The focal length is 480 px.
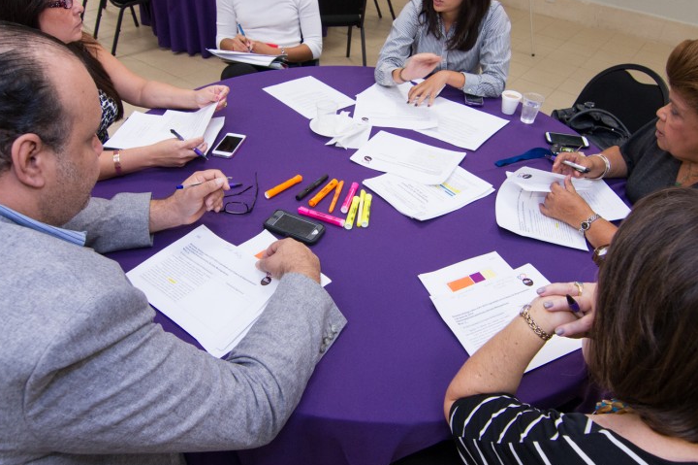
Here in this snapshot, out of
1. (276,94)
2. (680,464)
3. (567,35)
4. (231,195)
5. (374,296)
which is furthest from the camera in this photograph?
(567,35)

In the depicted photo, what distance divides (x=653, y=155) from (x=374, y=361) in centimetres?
131

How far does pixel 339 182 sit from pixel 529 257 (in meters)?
0.58

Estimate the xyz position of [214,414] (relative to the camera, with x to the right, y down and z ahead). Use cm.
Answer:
(-21, 29, 79)

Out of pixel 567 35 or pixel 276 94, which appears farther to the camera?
pixel 567 35

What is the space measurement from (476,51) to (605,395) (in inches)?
71.7

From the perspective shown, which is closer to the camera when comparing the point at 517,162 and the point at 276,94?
the point at 517,162

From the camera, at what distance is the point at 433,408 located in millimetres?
934

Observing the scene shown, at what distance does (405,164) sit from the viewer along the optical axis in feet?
5.14

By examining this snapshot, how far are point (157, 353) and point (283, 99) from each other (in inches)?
54.1

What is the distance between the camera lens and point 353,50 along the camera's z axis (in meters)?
4.76

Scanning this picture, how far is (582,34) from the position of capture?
222 inches

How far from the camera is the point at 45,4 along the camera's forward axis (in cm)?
162

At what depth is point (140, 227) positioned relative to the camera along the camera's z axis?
122 cm

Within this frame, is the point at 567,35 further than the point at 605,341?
Yes

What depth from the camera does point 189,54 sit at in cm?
444

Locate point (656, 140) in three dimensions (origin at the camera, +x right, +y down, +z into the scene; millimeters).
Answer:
(1076, -324, 1624)

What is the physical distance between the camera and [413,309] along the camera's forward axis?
110cm

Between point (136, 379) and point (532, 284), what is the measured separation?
2.95ft

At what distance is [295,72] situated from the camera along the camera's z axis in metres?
2.15

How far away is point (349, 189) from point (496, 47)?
132cm

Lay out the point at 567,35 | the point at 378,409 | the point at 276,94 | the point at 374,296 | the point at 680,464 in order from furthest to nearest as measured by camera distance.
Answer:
1. the point at 567,35
2. the point at 276,94
3. the point at 374,296
4. the point at 378,409
5. the point at 680,464

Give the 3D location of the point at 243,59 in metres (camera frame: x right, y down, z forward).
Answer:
(-0.50, -0.82, 2.22)
